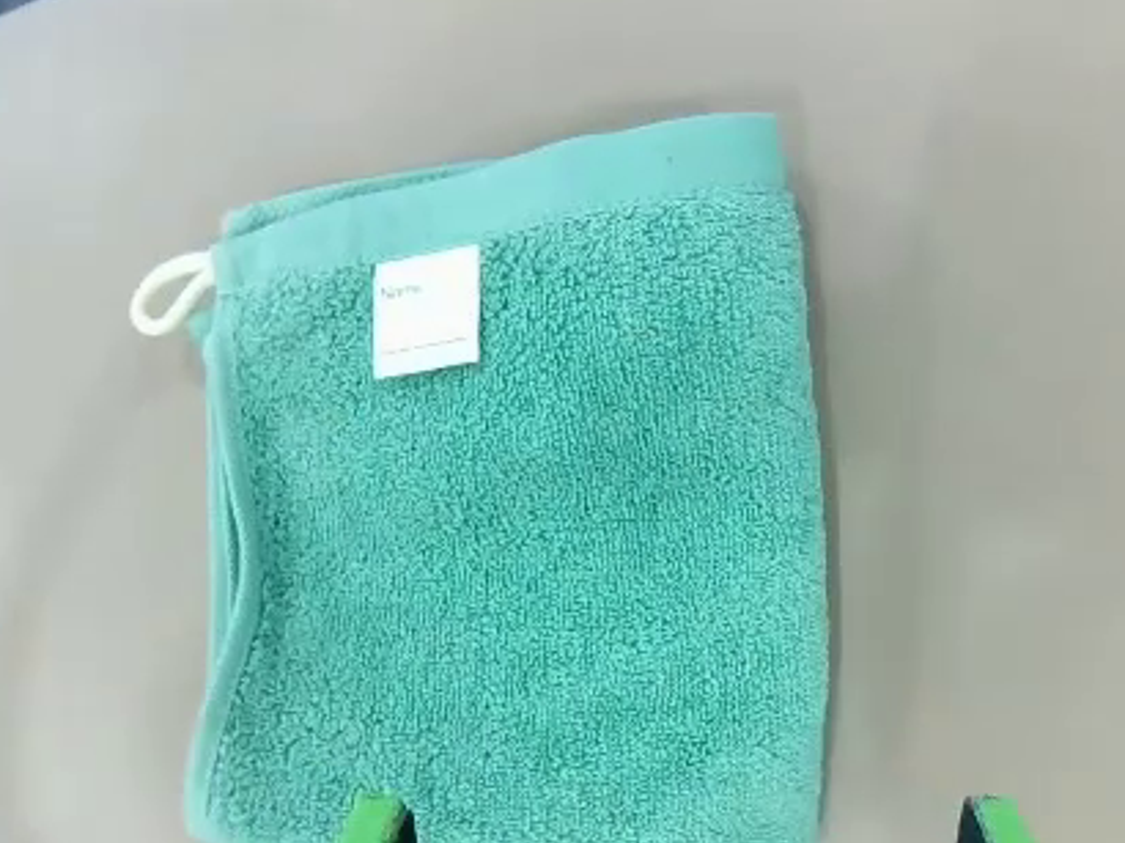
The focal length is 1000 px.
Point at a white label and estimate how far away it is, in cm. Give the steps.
Location: (426, 311)
Opposite edges: (426, 256), (426, 372)
Apparent size = 372 − 256 = 116 px
Physical size ≈ 3.1 cm
Depth = focal length × physical size ÷ apparent size = 1000 × 3.1 ÷ 116 = 26.7 cm
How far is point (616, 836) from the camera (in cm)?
25.6
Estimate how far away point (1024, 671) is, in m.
0.246
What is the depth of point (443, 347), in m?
0.254
